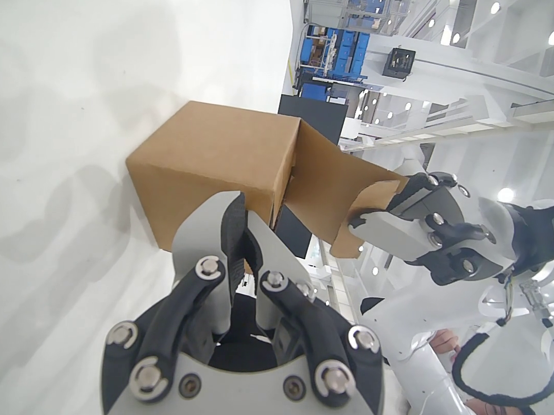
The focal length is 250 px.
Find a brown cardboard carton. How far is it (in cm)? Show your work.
Pixel: (207, 150)
Edge pixels: (130, 173), (403, 185)
Apparent size = √((403 − 130)² + (185 − 173)²) = 273 px
Real size ≈ 16.0 cm
Depth = focal length × real size ÷ apparent size = 250 × 16.0 ÷ 273 = 14.7 cm
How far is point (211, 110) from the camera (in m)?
0.171
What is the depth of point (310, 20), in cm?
504.0
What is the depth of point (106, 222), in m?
0.132
